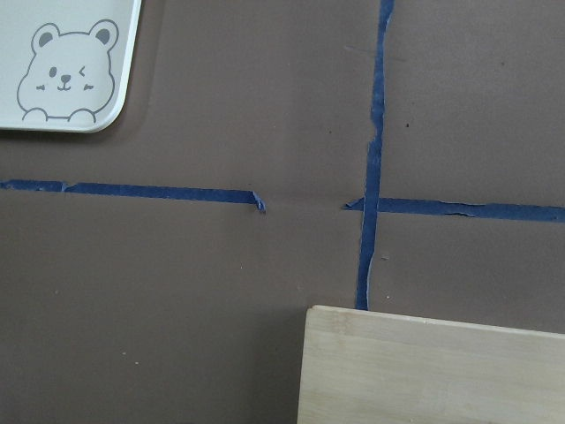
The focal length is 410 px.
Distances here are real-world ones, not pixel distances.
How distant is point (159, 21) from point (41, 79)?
133mm

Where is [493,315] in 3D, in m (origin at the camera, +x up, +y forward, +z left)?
(-0.067, 0.260, -0.134)

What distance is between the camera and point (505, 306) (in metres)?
0.259

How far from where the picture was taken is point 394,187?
289 millimetres

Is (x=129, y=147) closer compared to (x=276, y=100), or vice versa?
(x=276, y=100)

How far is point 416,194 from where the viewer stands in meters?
0.284

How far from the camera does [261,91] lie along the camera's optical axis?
0.328 m

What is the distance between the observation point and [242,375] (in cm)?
30.0

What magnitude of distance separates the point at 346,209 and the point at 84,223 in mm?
229

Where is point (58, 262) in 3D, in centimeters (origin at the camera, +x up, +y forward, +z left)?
(-4.6, 35.9, 19.8)

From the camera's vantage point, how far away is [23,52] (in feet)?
1.329

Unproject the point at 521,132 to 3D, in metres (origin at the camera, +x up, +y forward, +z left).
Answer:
(0.052, 0.271, -0.158)

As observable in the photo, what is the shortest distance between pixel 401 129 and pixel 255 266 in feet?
0.481

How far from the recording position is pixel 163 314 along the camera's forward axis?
0.325 meters

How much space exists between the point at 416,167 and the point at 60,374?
1.091 feet

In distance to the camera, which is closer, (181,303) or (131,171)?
(181,303)

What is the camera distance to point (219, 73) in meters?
0.341

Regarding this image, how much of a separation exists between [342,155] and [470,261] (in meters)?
0.114

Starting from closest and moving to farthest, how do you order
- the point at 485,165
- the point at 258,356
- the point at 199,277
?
1. the point at 485,165
2. the point at 258,356
3. the point at 199,277

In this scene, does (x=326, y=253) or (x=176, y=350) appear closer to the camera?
(x=326, y=253)

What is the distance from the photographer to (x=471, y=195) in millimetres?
274

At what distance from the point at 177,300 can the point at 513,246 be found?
0.244 m

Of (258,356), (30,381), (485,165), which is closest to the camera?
(485,165)
